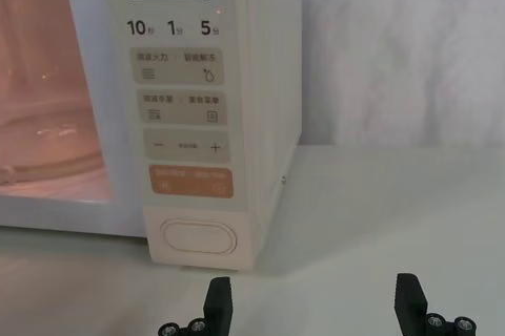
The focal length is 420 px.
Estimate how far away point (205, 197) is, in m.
0.285
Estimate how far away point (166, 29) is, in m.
0.241
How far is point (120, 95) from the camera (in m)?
0.263
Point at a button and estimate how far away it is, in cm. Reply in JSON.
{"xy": [208, 237], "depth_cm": 30.0}
